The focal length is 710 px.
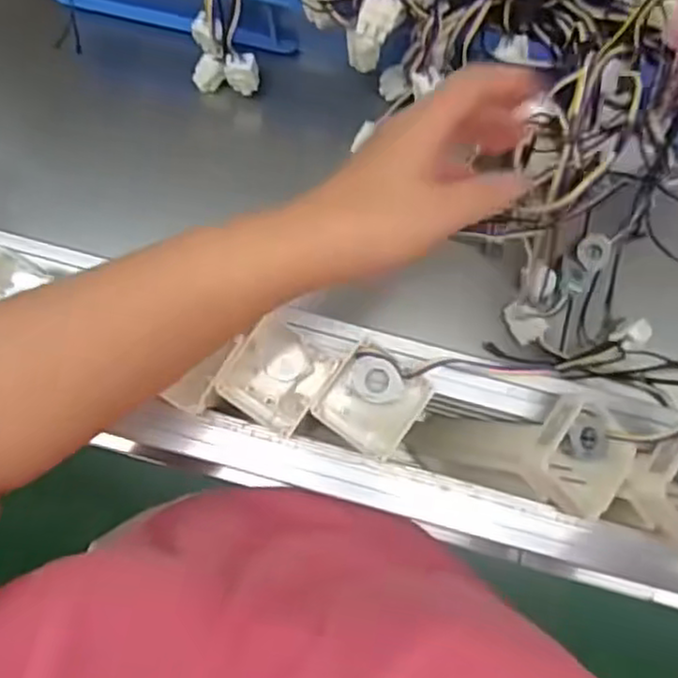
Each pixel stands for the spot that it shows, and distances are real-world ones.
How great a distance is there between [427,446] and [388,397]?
0.459 ft

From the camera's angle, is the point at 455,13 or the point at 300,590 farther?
the point at 455,13

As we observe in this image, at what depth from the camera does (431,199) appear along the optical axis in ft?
0.949

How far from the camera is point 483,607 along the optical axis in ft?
1.095

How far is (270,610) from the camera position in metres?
0.286

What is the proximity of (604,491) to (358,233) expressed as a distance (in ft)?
0.733

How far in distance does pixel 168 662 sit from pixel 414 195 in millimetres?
192

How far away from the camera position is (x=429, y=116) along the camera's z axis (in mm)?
292

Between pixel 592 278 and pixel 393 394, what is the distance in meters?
0.264

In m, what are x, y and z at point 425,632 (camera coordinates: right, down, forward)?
(0.035, 0.119, 0.295)

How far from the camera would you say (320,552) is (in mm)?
366

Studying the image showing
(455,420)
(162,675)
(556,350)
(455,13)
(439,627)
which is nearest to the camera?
(162,675)

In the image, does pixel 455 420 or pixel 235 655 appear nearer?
pixel 235 655

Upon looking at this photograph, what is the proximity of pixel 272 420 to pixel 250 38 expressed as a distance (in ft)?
1.077

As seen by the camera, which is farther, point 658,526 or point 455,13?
point 455,13

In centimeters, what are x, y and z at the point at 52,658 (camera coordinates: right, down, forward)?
(-9.0, 10.0, 22.8)

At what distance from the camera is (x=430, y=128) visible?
291mm

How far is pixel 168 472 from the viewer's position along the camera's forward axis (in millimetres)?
641

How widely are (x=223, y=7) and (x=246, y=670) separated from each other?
451mm

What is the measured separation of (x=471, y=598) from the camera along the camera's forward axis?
1.116 ft

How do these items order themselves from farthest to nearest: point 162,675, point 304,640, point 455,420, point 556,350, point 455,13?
1. point 556,350
2. point 455,420
3. point 455,13
4. point 304,640
5. point 162,675

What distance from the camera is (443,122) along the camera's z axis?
0.294m

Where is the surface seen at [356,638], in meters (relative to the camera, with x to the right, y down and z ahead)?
(0.007, 0.115, 0.282)
